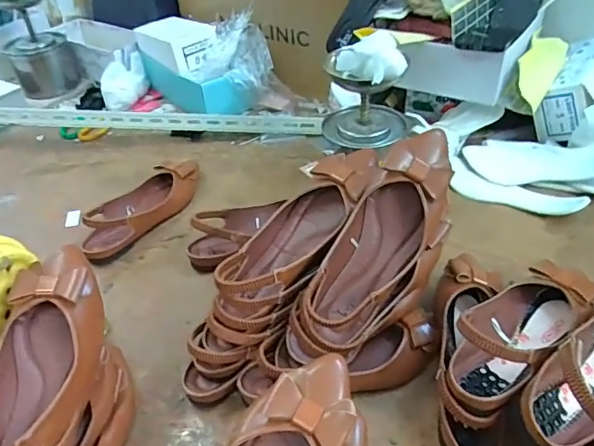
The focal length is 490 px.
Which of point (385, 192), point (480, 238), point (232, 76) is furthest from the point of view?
point (232, 76)

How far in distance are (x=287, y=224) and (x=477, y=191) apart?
0.429 metres

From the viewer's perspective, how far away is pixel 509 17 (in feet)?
3.165

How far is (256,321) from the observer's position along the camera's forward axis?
537mm

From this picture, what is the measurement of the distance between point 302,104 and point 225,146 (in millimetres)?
229

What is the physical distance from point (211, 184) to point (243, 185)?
0.062 metres

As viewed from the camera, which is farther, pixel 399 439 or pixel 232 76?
pixel 232 76

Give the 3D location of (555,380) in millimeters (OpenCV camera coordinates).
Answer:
(222, 135, 421)

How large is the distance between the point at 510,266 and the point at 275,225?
0.343 metres

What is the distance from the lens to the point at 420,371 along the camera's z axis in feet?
1.846

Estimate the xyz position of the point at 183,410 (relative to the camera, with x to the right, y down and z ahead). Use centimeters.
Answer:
(-13.1, 21.7, 56.5)

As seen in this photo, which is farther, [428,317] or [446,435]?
[428,317]

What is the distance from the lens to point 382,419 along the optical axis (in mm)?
538

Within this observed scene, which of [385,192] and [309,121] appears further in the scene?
[309,121]

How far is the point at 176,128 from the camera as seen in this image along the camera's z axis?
0.985 m

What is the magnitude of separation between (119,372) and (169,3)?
947 millimetres

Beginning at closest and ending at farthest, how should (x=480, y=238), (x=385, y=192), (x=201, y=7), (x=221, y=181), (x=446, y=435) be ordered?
(x=446, y=435), (x=385, y=192), (x=480, y=238), (x=221, y=181), (x=201, y=7)

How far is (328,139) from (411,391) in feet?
1.343

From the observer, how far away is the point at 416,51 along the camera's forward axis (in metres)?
0.877

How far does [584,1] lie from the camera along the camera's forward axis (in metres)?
1.032

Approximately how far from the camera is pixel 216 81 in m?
1.008

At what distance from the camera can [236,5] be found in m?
1.102

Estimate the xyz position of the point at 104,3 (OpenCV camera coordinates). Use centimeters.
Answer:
(-51.1, -58.2, 130.0)
